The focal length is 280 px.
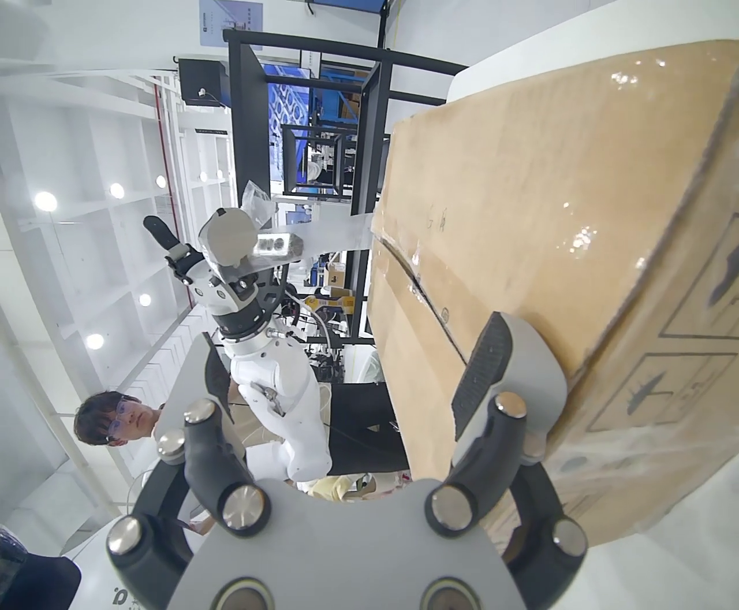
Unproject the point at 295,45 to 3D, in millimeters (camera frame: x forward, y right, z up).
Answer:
(600, -157, 578)

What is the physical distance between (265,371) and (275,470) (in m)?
0.357

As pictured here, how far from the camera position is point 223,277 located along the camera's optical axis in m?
0.294

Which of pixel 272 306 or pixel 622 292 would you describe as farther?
pixel 272 306

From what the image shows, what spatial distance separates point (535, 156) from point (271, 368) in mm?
363

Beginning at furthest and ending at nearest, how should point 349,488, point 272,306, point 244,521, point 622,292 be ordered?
point 349,488, point 272,306, point 622,292, point 244,521

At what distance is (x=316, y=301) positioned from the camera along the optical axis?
3.217 ft

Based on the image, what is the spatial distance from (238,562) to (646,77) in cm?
15.2

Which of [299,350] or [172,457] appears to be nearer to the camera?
[172,457]

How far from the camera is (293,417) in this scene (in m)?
0.444

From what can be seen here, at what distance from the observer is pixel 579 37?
0.251 m

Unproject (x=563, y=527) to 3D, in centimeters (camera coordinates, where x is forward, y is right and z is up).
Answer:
(6.1, 4.7, -5.4)

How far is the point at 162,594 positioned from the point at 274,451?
646 mm

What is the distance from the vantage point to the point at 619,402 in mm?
91

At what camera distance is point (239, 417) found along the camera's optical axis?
985 millimetres

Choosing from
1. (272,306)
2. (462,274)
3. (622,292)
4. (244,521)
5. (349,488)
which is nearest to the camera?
(244,521)

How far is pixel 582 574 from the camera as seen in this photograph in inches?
8.69

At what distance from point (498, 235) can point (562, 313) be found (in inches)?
1.75

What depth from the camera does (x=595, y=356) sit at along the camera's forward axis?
0.087 m

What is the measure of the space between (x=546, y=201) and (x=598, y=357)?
0.057 meters

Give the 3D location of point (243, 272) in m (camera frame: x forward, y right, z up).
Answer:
(0.314, -0.137, 0.029)

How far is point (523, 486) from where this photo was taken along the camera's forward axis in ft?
0.237

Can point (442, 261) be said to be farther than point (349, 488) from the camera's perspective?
No
